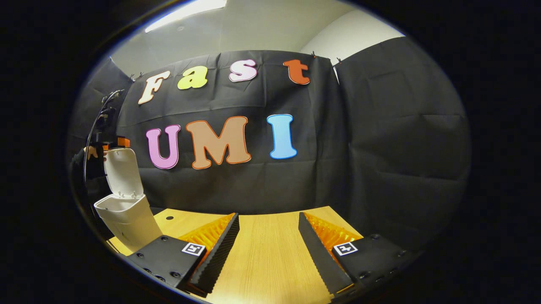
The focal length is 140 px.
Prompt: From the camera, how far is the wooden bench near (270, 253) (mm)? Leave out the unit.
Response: 390

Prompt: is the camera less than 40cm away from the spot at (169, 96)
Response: no

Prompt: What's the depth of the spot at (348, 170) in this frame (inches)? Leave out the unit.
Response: 32.8

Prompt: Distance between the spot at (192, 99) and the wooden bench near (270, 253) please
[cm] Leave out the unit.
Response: 102.9

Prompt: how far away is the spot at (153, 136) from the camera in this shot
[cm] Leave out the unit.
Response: 70.1

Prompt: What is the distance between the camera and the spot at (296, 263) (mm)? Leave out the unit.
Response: 322

